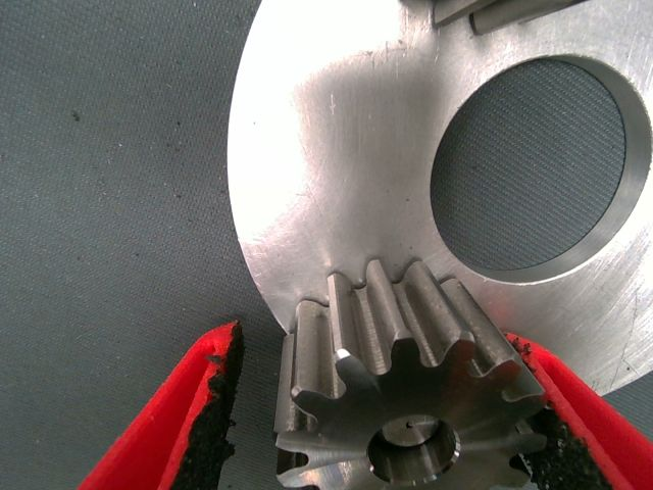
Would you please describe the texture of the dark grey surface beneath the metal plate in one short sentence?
It has a fine, woven-looking texture.

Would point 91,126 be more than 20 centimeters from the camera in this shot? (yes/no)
no

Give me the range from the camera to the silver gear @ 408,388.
6.7 centimeters

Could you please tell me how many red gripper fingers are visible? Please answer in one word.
Two

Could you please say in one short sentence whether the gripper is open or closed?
The gripper is closed around a metal gear.

